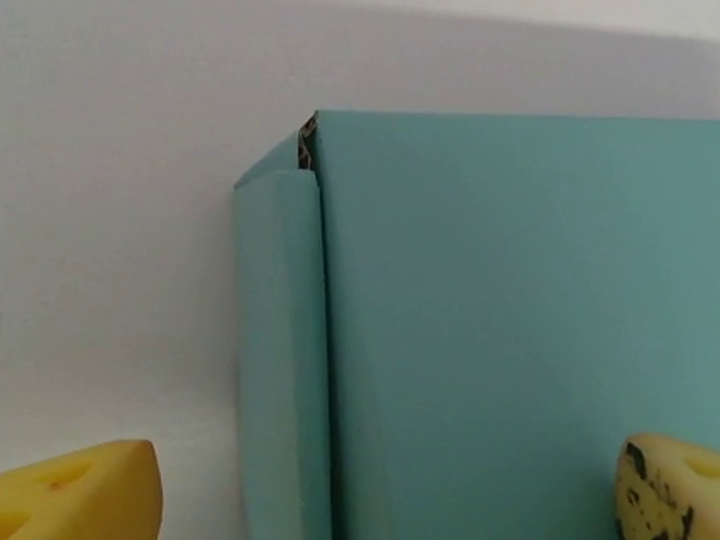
So which is further, point 387,58 or point 624,317?
point 387,58
From point 151,82, how far is point 387,58?
51 millimetres
How much distance separates the camera from point 122,400?
127 millimetres
Say whether point 375,97 is located less than 77 millimetres from the camera that shot this.
no
Determine whether point 417,518 is located at a distance greater than 40 millimetres from the camera.
yes
Estimate, in the real 3D scene, the distance from point 417,518 to point 624,317.
52 millimetres
Is point 151,82 in front of point 143,483, as seen from the camera?
no
What is the Euclidean distance between point 122,400 and point 375,97?
81 millimetres
